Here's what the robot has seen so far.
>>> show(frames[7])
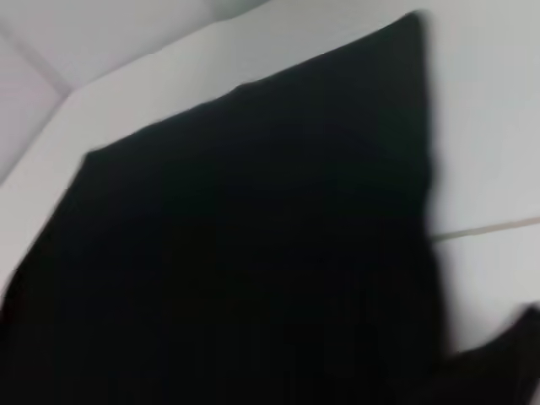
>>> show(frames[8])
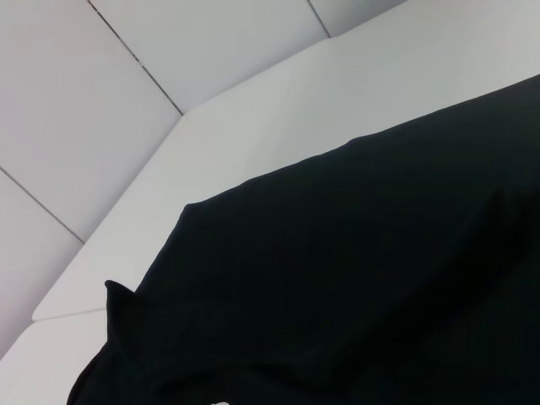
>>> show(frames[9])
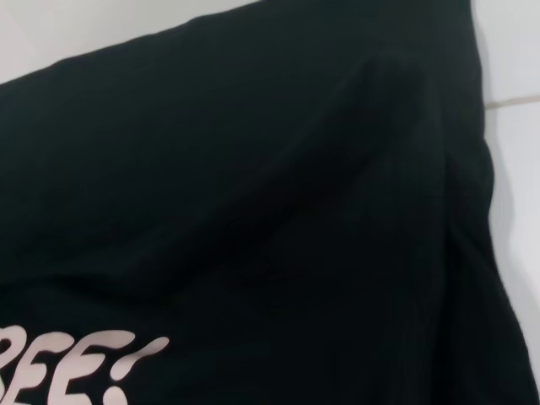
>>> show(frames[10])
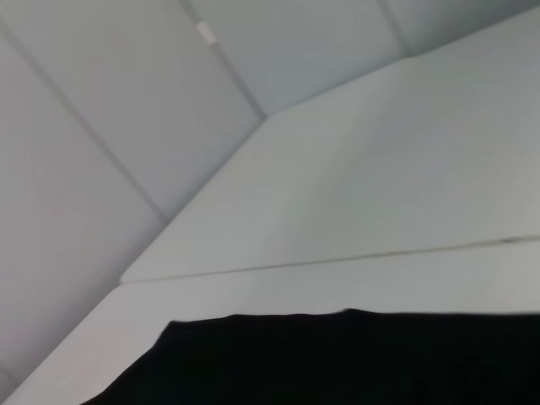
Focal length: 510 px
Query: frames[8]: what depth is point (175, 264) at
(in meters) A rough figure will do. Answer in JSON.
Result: {"estimate_m": 0.64}
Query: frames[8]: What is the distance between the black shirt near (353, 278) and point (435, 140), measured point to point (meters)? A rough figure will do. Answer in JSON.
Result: {"estimate_m": 0.16}
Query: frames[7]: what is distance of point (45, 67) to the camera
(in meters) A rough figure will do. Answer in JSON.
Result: {"estimate_m": 1.04}
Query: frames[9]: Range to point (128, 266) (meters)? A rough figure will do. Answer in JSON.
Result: {"estimate_m": 0.30}
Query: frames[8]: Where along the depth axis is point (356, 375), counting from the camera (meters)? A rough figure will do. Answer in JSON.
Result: {"estimate_m": 0.35}
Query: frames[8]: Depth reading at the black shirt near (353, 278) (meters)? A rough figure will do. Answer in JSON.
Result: {"estimate_m": 0.42}
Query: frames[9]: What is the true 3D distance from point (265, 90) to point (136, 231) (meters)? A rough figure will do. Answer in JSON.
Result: {"estimate_m": 0.14}
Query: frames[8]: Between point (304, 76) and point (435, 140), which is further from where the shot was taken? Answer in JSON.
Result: {"estimate": "point (304, 76)"}
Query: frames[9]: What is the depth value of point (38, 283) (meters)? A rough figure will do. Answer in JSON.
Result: {"estimate_m": 0.32}
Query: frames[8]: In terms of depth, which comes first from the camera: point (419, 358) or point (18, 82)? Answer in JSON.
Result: {"estimate": "point (419, 358)"}
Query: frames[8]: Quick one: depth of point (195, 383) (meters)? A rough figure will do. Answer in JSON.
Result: {"estimate_m": 0.45}
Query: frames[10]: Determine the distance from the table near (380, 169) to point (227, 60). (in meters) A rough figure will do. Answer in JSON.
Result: {"estimate_m": 0.66}
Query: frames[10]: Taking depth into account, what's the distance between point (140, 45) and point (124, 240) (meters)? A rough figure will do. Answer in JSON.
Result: {"estimate_m": 0.40}
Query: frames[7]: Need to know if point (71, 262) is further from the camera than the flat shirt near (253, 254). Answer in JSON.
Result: {"estimate": true}
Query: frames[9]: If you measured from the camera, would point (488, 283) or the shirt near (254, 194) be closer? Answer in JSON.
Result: {"estimate": "point (488, 283)"}
